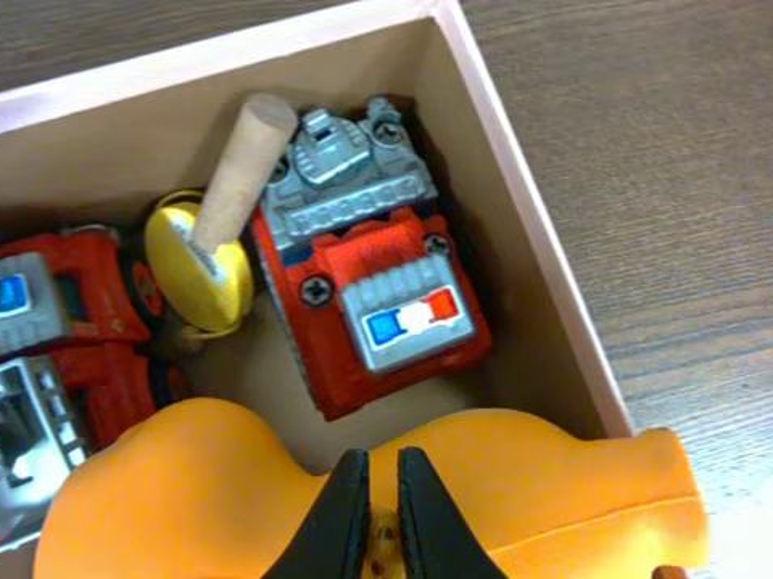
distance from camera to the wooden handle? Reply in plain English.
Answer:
Around 14 cm.
